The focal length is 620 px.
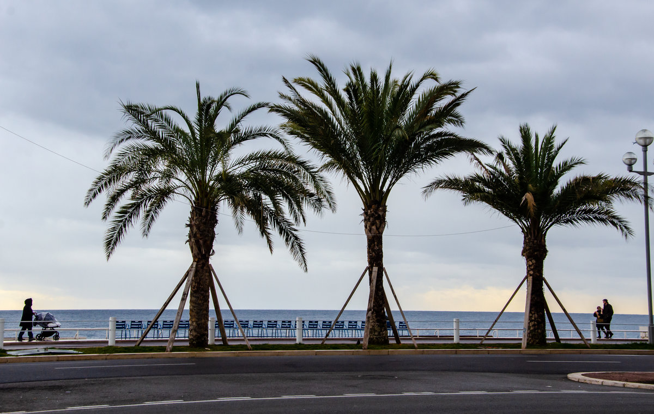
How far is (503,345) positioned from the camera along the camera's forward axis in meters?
23.3

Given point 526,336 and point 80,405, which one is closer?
point 80,405

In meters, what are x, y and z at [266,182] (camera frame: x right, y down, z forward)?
(-2.00, -0.82, 20.23)

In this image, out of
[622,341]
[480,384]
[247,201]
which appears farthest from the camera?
[622,341]

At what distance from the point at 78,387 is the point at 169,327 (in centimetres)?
1744

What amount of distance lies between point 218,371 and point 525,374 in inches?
268

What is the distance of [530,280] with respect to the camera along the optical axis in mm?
22406

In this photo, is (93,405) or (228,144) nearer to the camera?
(93,405)

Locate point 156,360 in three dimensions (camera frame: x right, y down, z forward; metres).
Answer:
(-4.58, 4.12, 16.53)

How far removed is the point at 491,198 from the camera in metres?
22.6

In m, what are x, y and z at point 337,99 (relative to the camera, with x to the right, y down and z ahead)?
(0.36, -3.65, 20.88)

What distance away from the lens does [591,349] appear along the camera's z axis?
69.3 ft

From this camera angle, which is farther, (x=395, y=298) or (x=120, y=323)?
(x=120, y=323)

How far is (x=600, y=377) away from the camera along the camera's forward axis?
40.9 feet

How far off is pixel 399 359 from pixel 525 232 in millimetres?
8872

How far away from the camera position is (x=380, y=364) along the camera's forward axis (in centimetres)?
1554

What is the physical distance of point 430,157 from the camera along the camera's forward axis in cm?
2098

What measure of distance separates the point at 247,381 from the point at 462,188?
1381 cm

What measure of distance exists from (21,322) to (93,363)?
8.86 m

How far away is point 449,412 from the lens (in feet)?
27.5

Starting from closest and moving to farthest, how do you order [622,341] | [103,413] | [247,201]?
[103,413] → [247,201] → [622,341]

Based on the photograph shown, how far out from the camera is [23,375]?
1256 cm

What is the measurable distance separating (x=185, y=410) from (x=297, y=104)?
46.3ft
